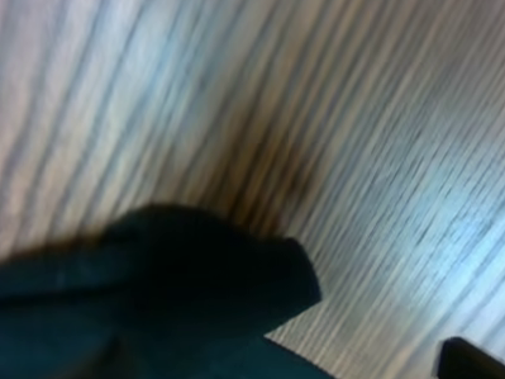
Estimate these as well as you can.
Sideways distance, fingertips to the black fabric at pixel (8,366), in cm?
10.2 cm to the left.
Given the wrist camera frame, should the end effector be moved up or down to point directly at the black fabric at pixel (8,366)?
Down.
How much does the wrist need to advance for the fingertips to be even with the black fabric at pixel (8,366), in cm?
3.9 cm.
